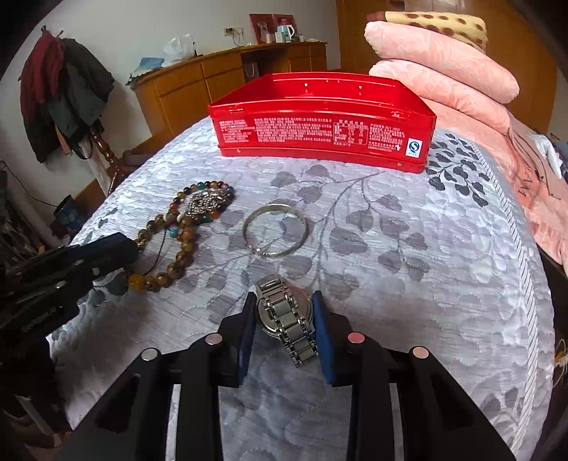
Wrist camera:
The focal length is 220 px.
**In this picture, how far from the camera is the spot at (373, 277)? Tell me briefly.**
Looks like 130 mm.

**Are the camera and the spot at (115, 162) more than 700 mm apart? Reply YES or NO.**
YES

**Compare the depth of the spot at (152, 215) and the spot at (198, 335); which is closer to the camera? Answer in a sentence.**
It's the spot at (198, 335).

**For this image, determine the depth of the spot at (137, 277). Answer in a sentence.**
It's roughly 136 mm from the lens.

